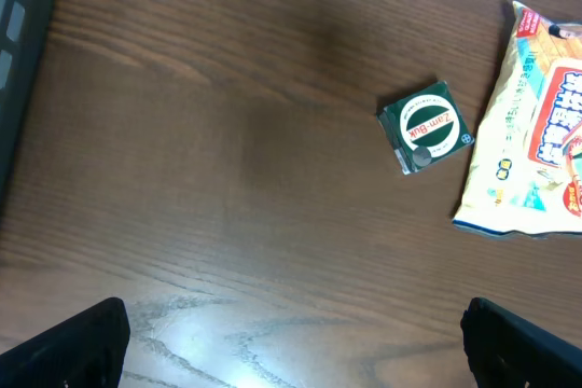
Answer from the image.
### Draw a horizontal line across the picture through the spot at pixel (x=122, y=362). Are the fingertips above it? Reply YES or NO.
YES

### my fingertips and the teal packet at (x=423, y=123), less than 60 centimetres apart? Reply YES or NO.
YES

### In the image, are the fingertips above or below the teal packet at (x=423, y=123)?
below

